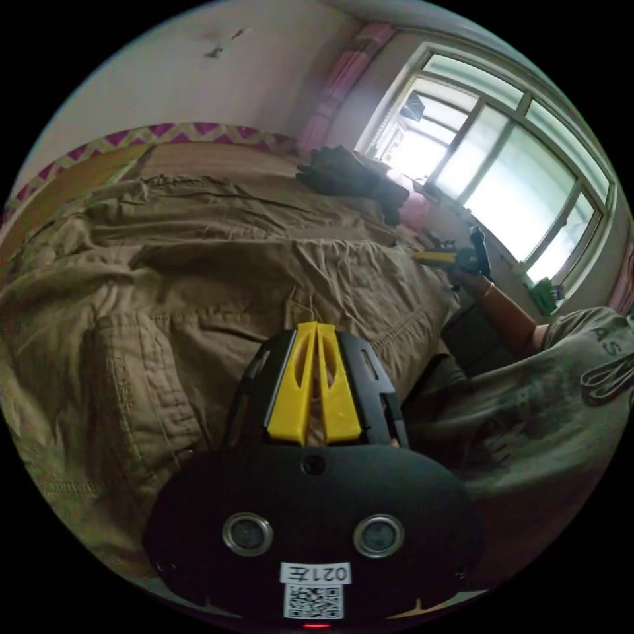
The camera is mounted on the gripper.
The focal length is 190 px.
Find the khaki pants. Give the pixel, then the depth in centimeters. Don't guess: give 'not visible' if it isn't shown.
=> (218, 264), 19 cm
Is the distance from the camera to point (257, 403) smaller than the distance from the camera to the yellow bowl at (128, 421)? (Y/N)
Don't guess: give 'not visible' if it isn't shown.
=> not visible
